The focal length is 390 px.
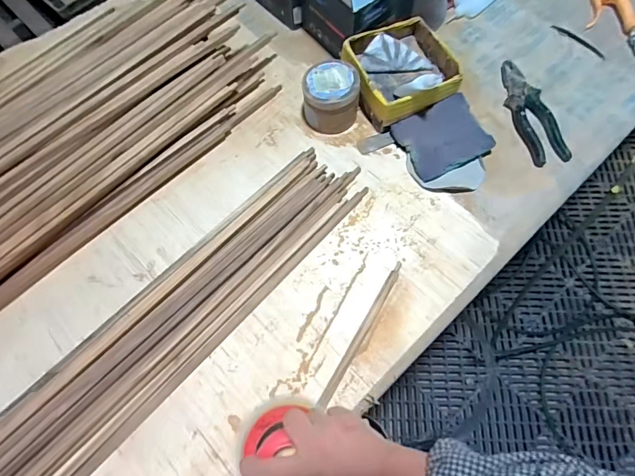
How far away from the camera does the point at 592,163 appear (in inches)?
22.72

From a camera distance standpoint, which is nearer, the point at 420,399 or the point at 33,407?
the point at 33,407

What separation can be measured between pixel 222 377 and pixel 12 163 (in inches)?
15.07

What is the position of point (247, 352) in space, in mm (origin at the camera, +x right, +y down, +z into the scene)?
(-89, 145, 491)

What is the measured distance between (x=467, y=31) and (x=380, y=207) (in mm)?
380

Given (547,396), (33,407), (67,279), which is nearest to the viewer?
(33,407)

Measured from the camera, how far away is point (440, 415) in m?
1.090

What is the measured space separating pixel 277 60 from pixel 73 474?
63.5 centimetres

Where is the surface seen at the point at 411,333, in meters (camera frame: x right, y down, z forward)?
(0.119, 0.121, 0.494)

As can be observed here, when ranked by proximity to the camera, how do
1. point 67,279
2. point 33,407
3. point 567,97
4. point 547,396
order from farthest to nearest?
point 547,396 → point 567,97 → point 67,279 → point 33,407

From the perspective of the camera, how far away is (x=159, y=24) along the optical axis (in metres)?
0.572

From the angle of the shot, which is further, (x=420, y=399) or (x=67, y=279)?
(x=420, y=399)

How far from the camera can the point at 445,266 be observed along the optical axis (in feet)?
1.706

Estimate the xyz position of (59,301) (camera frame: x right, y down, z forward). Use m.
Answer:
(-0.342, 0.084, 0.515)

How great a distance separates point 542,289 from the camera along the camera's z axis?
3.920ft

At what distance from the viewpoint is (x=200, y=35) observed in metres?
0.569

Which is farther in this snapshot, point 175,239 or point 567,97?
point 567,97

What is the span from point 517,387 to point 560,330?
0.217m

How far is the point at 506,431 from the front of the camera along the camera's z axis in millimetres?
1078

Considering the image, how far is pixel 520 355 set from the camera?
1134mm

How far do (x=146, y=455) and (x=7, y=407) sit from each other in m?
0.178

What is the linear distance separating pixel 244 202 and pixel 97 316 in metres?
0.242

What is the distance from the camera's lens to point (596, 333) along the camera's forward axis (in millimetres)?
1137
